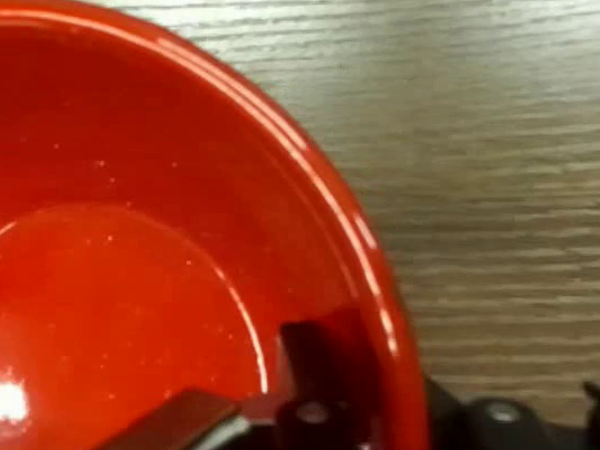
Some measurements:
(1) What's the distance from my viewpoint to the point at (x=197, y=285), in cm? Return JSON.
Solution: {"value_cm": 19.7}
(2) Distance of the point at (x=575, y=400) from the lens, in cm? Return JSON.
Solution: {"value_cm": 20.2}
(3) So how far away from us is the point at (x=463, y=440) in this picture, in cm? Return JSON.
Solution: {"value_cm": 12.3}
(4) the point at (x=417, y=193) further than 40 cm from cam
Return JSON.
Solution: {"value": false}
